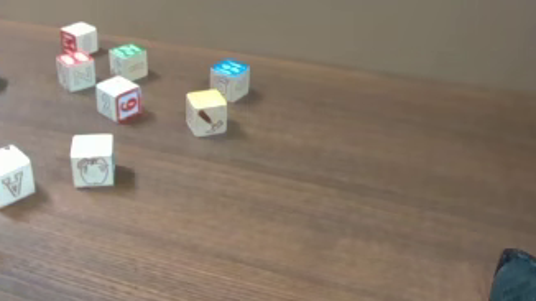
Suppose a fan blew on the cream cube near (4,165) from the side that faces away from the centre of the picture. Which way would it get pushed, left or right?
A. right
B. left
A. right
One statement says the cream cube near (4,165) is right of the image centre; another says it is left. Which should be rejected, the first or the second?
A. the first
B. the second
A. the first
